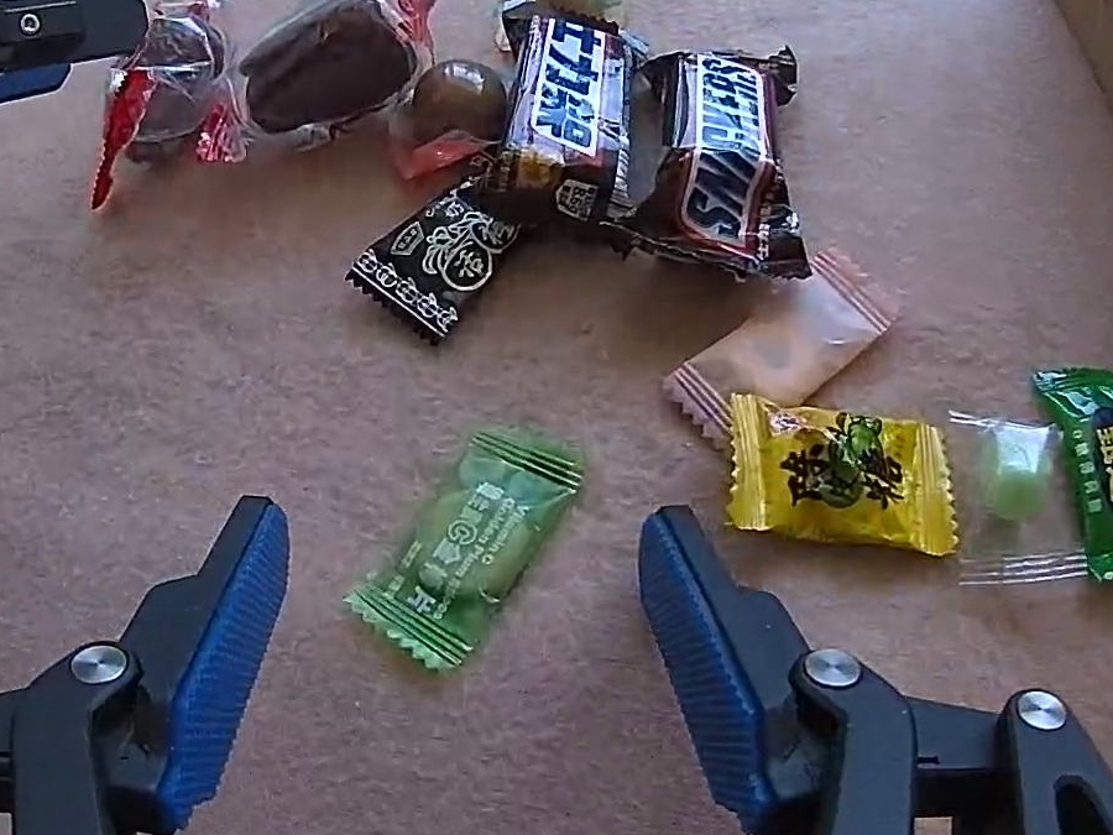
To pan the camera from the green packet at [516, 483] toward the yellow candy at [811, 471], which way should it not turn, right or left?
left
If I exchange the positions of the green packet at [516, 483] and the yellow candy at [811, 471], which way does the yellow candy at [811, 471] travel in this photo, right or left?
left
